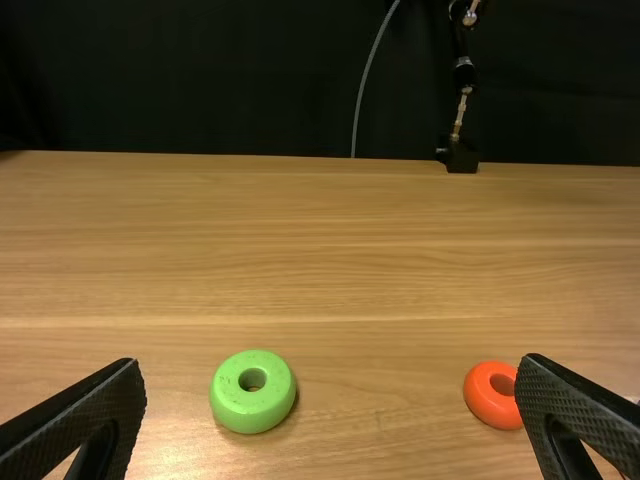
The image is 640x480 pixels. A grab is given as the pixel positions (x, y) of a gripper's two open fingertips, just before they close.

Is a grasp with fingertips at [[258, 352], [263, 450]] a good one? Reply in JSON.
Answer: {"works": true}

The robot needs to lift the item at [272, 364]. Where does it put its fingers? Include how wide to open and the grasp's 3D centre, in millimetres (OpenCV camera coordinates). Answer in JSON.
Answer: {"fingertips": [[192, 404], [310, 389]], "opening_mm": 73, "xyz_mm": [-44, 99, 243]}

